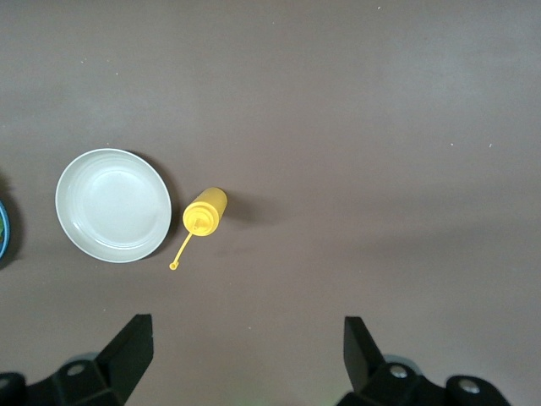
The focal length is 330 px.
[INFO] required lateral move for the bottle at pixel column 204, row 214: left
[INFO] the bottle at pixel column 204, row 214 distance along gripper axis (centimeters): 26
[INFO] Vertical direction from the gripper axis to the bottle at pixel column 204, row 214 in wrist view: up
